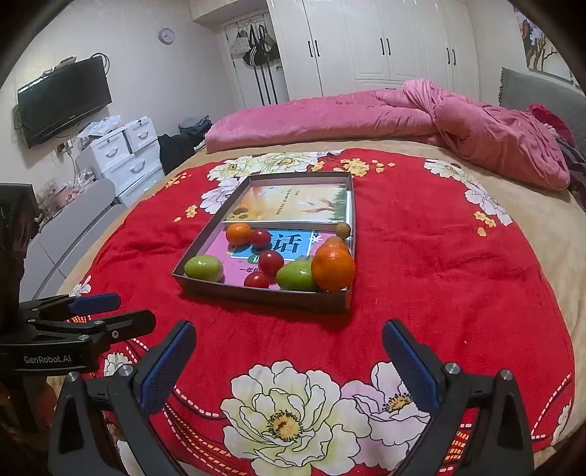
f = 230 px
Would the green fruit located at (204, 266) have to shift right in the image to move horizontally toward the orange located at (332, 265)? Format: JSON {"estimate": "yes"}
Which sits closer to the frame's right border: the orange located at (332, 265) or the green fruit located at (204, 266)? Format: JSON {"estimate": "the orange"}
